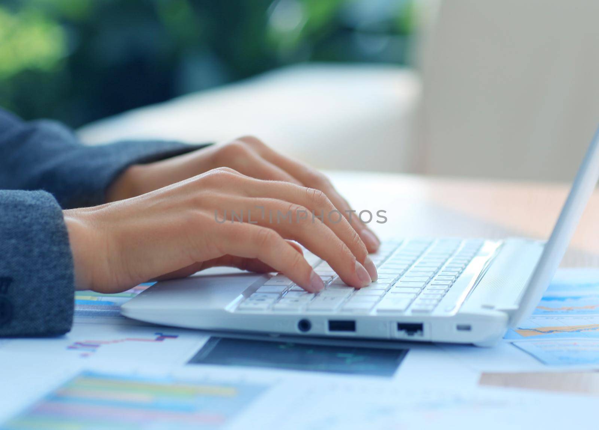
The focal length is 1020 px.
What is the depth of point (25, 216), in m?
0.515
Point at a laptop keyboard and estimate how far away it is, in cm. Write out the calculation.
Position in the image: (391, 289)
Endpoints: (235, 309), (476, 255)
Size in the image = √((476 − 235)² + (309 − 255)²) = 247 px
Real size ≈ 13.0 cm
Distance = focal length × real size / size in the image = 1020 × 13.0 / 247 = 53.7 cm
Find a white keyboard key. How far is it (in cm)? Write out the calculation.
Position in the image: (326, 303)
Endpoints: (308, 307), (344, 299)
Size in the image = √((344 − 308)² + (307 − 299)²) = 37 px
Real size ≈ 1.9 cm
Distance = focal length × real size / size in the image = 1020 × 1.9 / 37 = 52.4 cm
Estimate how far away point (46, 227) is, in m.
0.511
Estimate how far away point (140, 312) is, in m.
0.514
